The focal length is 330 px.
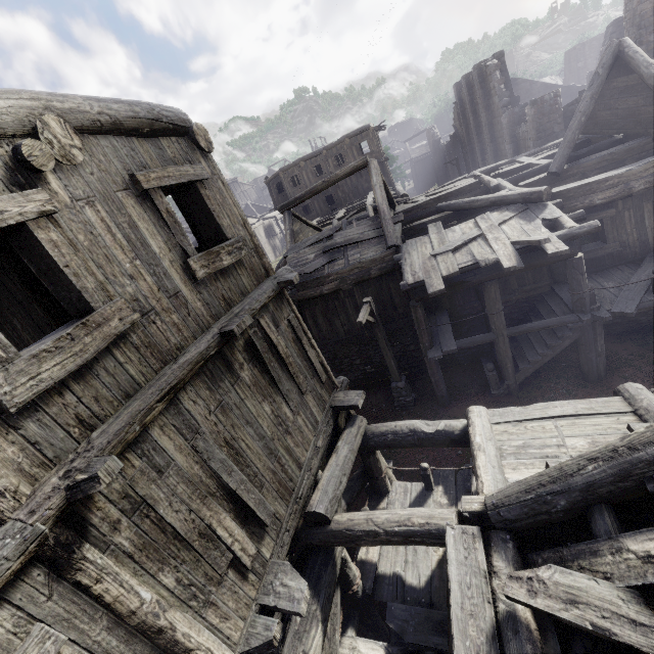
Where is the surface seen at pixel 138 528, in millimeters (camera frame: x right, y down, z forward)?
(-1744, 1867, 3025)

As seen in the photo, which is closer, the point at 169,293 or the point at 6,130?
the point at 6,130

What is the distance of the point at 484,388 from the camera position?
39.3 feet

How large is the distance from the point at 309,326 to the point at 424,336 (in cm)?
532

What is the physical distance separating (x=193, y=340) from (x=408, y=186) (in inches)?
2614

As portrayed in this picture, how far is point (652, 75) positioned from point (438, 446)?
13.8 m

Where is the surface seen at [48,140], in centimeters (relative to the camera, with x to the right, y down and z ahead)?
(-265, -177, 311)

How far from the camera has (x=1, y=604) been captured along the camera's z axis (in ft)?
7.29

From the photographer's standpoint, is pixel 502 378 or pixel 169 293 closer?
pixel 169 293

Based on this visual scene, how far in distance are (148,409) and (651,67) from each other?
16837 mm

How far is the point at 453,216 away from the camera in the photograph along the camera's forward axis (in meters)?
13.5

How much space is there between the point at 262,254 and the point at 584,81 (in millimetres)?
60696

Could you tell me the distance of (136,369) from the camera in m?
3.40

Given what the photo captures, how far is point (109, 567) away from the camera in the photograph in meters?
2.74

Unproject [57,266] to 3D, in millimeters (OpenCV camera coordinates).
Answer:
(-2456, -555, 2982)

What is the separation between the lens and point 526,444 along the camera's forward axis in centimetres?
483

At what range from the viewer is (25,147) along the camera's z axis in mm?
2854

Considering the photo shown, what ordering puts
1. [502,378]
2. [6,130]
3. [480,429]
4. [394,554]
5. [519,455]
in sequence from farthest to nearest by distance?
[502,378] > [394,554] > [480,429] > [519,455] > [6,130]

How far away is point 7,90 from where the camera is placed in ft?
9.76

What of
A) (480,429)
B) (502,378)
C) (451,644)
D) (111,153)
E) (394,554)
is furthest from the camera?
(502,378)

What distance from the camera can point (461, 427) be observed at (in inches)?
239

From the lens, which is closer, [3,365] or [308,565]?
[3,365]

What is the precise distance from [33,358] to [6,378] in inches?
8.8
